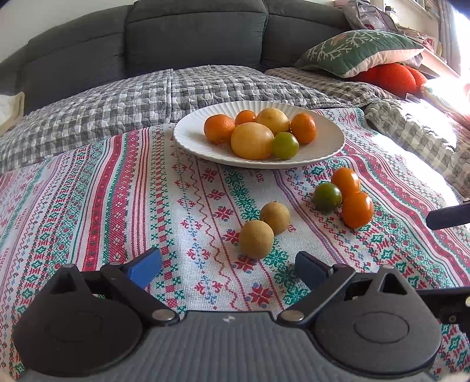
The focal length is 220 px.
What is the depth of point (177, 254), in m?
0.151
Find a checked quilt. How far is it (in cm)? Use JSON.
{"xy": [147, 97], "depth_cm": 35.4}
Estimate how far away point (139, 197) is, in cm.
20.5
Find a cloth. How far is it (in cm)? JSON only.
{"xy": [117, 191], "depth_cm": 21.1}
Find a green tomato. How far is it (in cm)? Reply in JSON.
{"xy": [327, 196], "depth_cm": 18.3}
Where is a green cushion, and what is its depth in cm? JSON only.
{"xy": [358, 50], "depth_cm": 41.0}
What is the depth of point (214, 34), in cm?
66.8
